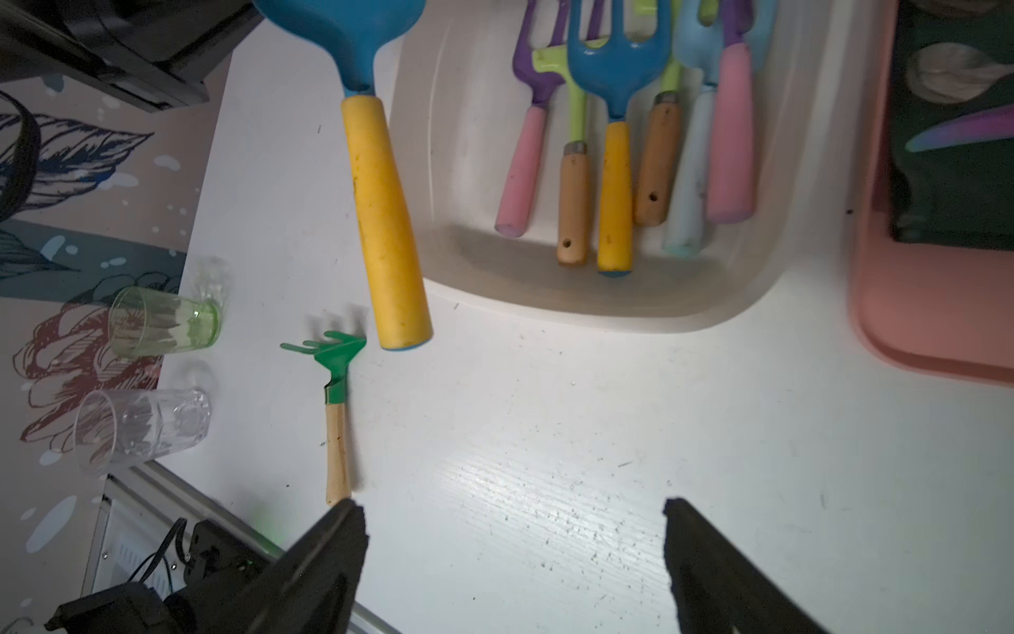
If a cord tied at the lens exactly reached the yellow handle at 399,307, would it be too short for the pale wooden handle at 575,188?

yes

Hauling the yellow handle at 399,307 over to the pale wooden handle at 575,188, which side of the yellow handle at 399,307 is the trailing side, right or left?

left

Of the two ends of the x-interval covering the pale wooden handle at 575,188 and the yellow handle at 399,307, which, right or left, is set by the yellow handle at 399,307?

left

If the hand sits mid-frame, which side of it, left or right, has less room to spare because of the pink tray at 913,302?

right

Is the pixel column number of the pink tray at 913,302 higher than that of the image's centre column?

yes

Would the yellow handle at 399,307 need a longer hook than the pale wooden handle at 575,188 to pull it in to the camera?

no

